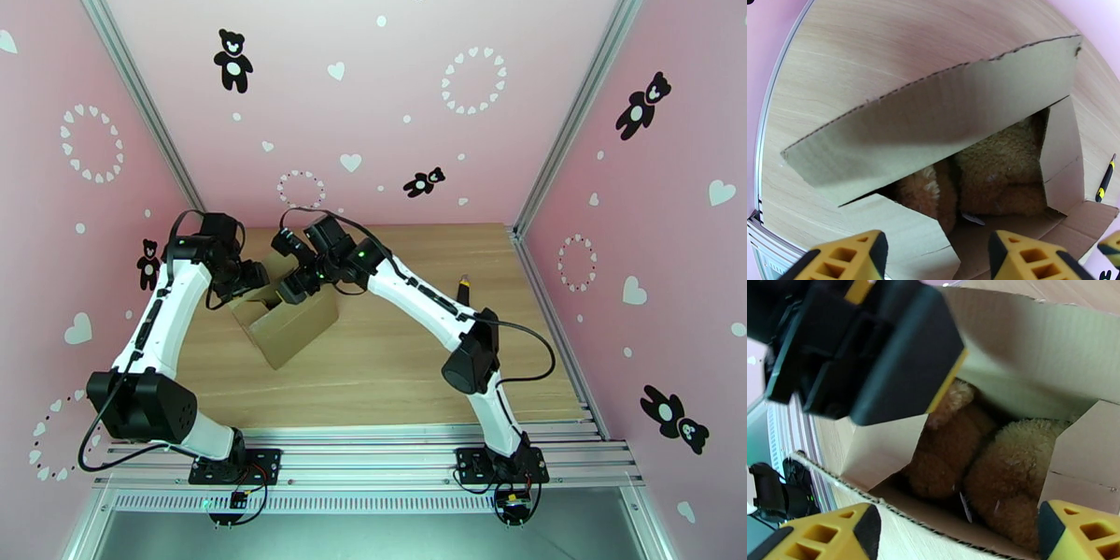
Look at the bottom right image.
The brown plush toy at (989, 466) sideways from the fingers: how far? Tell me briefly.

3 centimetres to the right, approximately.

Can you tell how far the brown plush toy at (989, 466) is from the camera? Tell me briefly.

24 centimetres from the camera.

